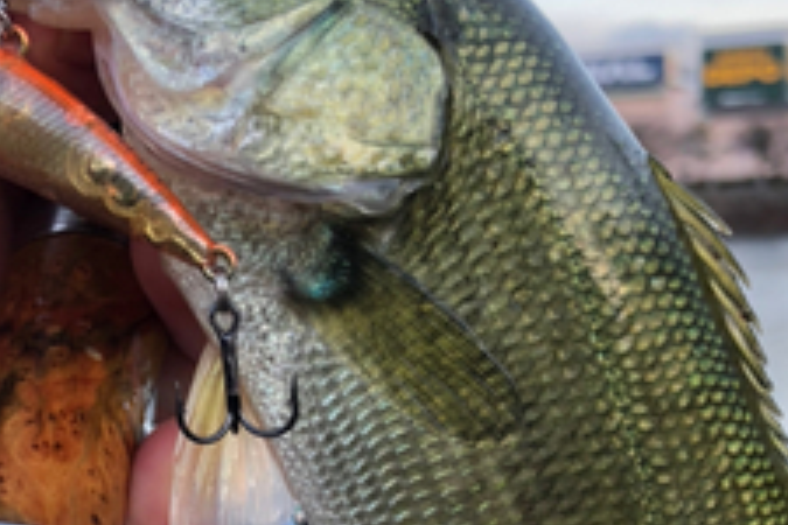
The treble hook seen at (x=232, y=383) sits eight inches from the camera.
